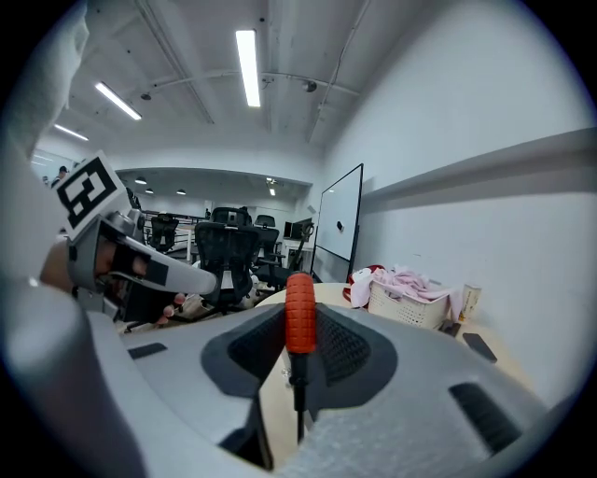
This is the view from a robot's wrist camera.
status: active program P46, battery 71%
What's the depth of the surface at (199,301) in this frame? (in metres) Answer in JSON. Answer: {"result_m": 1.44}
distance from camera to the orange handle at (299,313)? (in metres) Answer in JSON. Answer: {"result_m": 0.10}
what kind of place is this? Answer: It's an indoor office or lab space with white walls and strip lights on the ceiling.
Based on this photo, what's the distance between the orange handle at (299,313) and the surface at (199,301)? (in metres) Answer in JSON. Answer: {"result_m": 1.99}
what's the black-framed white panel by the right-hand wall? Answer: A whiteboard
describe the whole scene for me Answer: A gripper holds something with a ridged orange-red end between its dark pads, above a light tabletop. On the right, a pale basket full of pink and white cloth sits near the wall. Black office chairs and a whiteboard are further back, and a black-and-white square marker is on a device at the left.
At what distance from the camera does the surface at (319,253) appear? (in metres) Answer in JSON. Answer: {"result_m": 2.88}
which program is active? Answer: The active program is P46.
